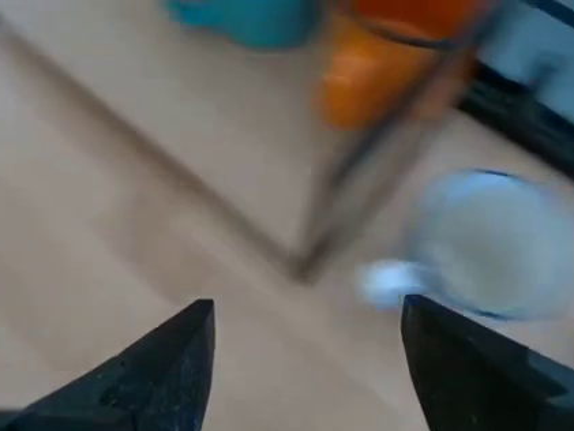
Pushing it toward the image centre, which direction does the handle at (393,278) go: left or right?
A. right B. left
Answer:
B
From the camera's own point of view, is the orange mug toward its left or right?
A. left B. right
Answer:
B
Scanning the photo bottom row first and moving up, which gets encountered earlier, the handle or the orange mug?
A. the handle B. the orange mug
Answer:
A
